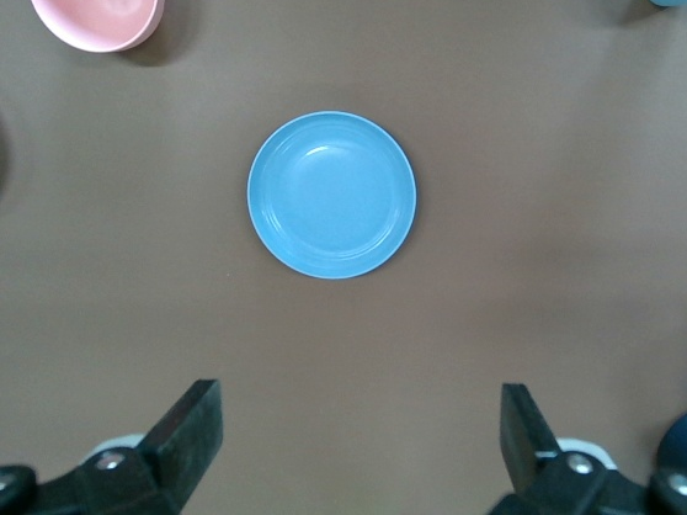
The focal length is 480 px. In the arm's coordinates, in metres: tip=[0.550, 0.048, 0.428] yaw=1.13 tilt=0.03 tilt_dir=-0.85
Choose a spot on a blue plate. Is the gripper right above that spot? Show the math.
Blue plate: pixel (333, 185)
Spot straight below the gripper: (388, 221)
Error right in the image ≈ -0.067 m
Error up in the image ≈ 0.044 m
Image right, in the arm's axes = (cos(yaw), sin(yaw)) = (cos(1.13), sin(1.13)) = (0.427, 0.904)
Image up, in the arm's axes = (-sin(yaw), cos(yaw)) = (-0.904, 0.427)
Move = error right · image right + error up · image up = -0.067 · (0.427, 0.904) + 0.044 · (-0.904, 0.427) = (-0.068, -0.042) m
Goal = tip + move = (0.550, 0.048) + (-0.068, -0.042) = (0.482, 0.006) m
Distance to move = √((-0.068)² + (-0.042)²) = 0.080 m
Lined up (within 0.02 m)? 0.080 ≥ 0.02, so no
